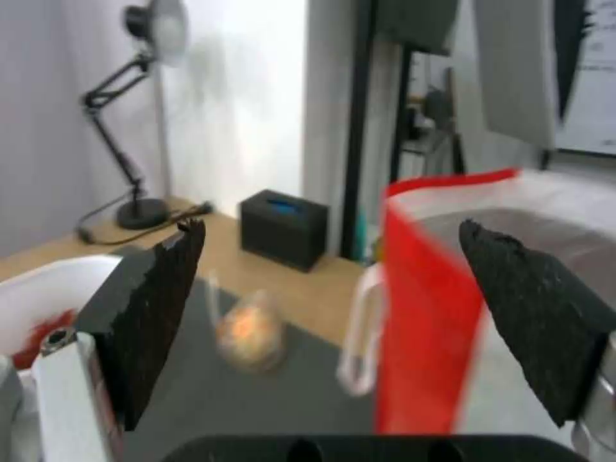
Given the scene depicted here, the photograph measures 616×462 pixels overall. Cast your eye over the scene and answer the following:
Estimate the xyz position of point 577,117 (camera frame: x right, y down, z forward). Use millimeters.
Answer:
(1839, -578, 2135)

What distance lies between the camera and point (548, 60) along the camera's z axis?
126.3 cm

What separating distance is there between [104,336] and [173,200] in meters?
1.08

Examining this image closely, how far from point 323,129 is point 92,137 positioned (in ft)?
3.05

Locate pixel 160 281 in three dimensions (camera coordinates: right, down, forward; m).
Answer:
(-0.044, 0.011, 0.091)

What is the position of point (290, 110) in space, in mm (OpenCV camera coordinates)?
(-51, -228, 797)

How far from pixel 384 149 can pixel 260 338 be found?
1037mm

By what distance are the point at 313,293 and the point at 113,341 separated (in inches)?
24.27

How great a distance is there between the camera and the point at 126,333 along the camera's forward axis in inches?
2.98

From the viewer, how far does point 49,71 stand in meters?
1.04

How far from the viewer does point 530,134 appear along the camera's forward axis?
1472 mm

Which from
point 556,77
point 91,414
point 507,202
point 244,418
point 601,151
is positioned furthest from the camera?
point 601,151

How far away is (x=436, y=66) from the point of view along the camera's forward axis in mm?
2449

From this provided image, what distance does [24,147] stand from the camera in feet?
3.22

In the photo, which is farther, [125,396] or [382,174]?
[382,174]

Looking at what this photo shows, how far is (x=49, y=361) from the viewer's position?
64 mm

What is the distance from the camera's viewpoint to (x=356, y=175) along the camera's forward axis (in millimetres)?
885

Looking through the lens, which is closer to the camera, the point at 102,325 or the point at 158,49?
the point at 102,325

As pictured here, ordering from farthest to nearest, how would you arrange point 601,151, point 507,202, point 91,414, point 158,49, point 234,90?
point 601,151, point 234,90, point 158,49, point 507,202, point 91,414

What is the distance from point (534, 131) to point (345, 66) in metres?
1.08

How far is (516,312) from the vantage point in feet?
0.31

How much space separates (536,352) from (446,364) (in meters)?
0.06

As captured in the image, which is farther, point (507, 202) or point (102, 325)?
point (507, 202)
